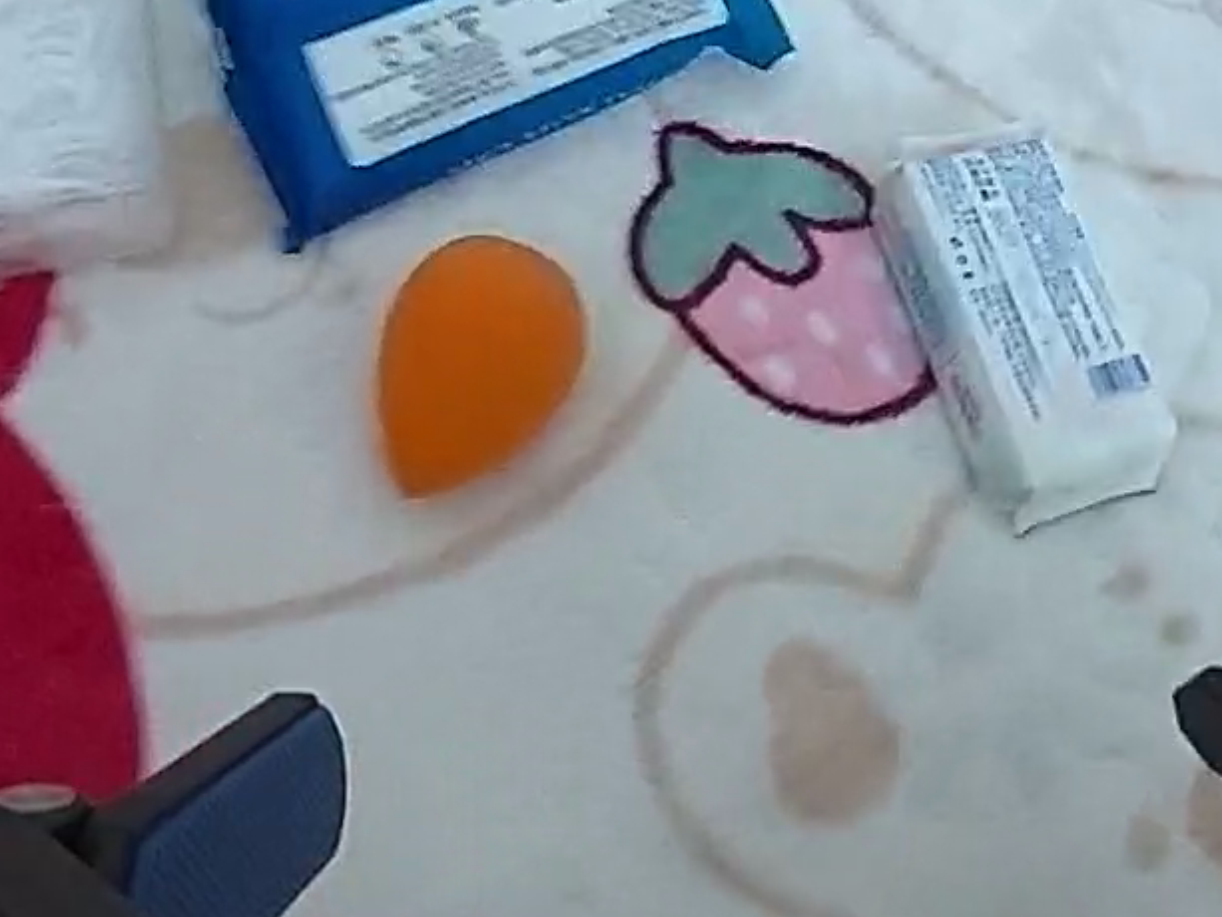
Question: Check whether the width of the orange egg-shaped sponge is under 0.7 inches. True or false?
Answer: False

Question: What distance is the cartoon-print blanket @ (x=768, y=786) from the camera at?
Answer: 11.3 inches

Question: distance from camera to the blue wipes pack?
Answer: 12.5 inches

